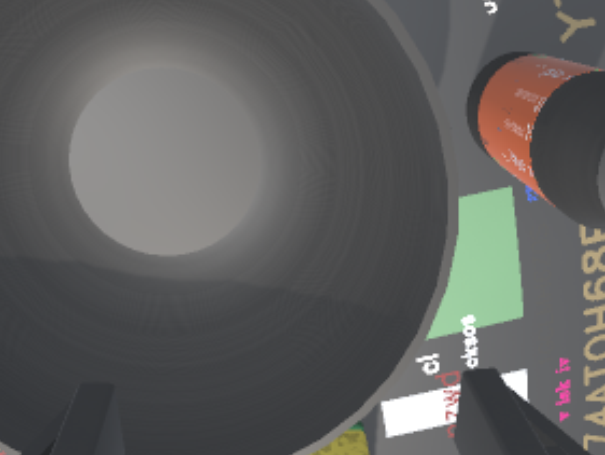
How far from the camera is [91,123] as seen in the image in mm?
233

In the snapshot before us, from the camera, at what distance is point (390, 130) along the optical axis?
20.1 cm

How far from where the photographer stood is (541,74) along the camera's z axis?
0.193m

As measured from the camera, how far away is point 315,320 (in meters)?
0.230

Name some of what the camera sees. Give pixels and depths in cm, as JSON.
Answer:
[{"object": "bottle", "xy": [599, 147], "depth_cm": 15.5}, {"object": "bowl", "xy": [149, 182], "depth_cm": 24.1}]
